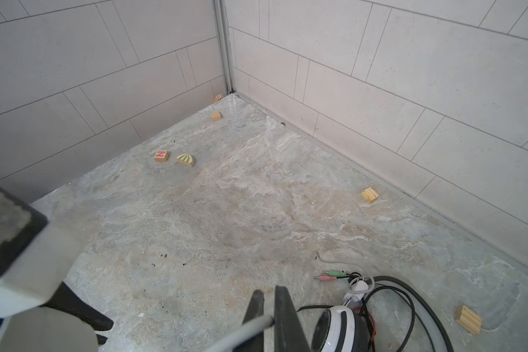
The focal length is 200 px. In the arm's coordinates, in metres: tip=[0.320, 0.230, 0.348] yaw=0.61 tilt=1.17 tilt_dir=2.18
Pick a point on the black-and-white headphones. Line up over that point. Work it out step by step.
Black-and-white headphones: pixel (338, 328)
Going straight down, the gripper lands at: (264, 351)
Error right in the image ≈ 0.106 m
Error up in the image ≈ 0.019 m
Image right, in the arm's axes = (cos(yaw), sin(yaw)) = (cos(0.61), sin(0.61)) = (0.820, 0.573)
Image up, in the arm's axes = (-sin(yaw), cos(yaw)) = (-0.573, 0.820)
Move = error right · image right + error up · image up = 0.106 · (0.820, 0.573) + 0.019 · (-0.573, 0.820) = (0.076, 0.076) m
Target = tip + move = (0.320, 0.230) + (0.076, 0.076) = (0.396, 0.306) m
Distance to move = √(0.076² + 0.076²) = 0.107 m
Lined up to begin with (within 0.02 m)? 0.107 ≥ 0.02, so no
